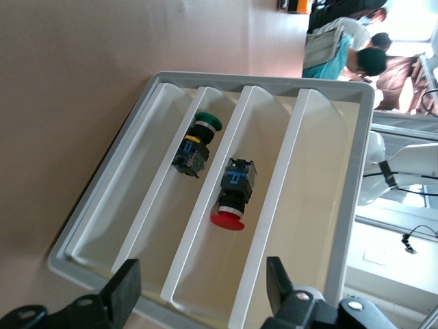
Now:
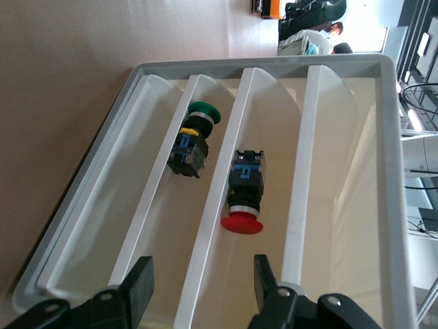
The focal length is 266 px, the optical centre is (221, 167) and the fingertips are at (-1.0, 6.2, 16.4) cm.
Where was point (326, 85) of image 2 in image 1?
[314, 106]
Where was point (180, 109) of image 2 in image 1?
[187, 116]
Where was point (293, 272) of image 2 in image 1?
[254, 266]
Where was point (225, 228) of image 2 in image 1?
[213, 223]
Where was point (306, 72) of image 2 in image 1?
[297, 94]
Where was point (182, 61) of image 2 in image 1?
[194, 73]
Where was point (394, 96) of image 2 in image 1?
[367, 123]
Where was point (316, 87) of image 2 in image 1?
[302, 109]
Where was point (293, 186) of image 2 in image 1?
[267, 196]
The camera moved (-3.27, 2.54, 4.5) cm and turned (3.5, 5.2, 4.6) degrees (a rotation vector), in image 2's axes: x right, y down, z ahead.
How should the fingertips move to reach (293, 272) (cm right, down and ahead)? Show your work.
Same point in image 1: (254, 266)
Lens distortion: small
With the camera's turn undone = (254, 266) rotated by (-3.5, -5.2, -4.6) degrees = (239, 282)
Shift in x = 239 - 293 = -54 px
Pixels from centre = 239 - 221 = 18 px
Depth = (focal length · move right - pixels from centre · move ahead) / shift = (266 · (-3.27) - 18 · 4.5) / (-54) = (-869.82 - 81) / (-54) = -950.82 / (-54) = 17.6 cm
Right of the camera = (x - centre x) · depth / focal length = (293 - 221) · 17.6 / 266 = 4.8 cm
Down from the camera = (y - centre y) · depth / focal length = (272 - 167) · 17.6 / 266 = 6.9 cm
From the fingertips = (right, down, depth) - fingertips = (4.8, 6.9, 17.6) - (-1.0, 6.2, 16.4) = (5.8, 0.7, 1.2) cm
If I closed now, would that point be between the fingertips? no
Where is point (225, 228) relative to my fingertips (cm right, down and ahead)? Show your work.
Same point in image 1: (213, 223)
Lens distortion: small
With the camera's turn undone = (213, 223) rotated by (-3.5, -5.2, -4.6) degrees = (194, 242)
Shift in x = 194 - 225 = -31 px
Pixels from centre = 194 - 221 = -27 px
Depth = (focal length · move right - pixels from centre · move ahead) / shift = (266 · (-3.27) - (-27) · 4.5) / (-31) = (-869.82 - (-121.5)) / (-31) = -748.32 / (-31) = 24.1 cm
Right of the camera = (x - centre x) · depth / focal length = (225 - 221) · 24.1 / 266 = 0.4 cm
Down from the camera = (y - centre y) · depth / focal length = (228 - 167) · 24.1 / 266 = 5.5 cm
From the fingertips = (right, down, depth) - fingertips = (0.4, 5.5, 24.1) - (-1.0, 6.2, 16.4) = (1.4, -0.7, 7.7) cm
If I closed now, would that point be between the fingertips? no
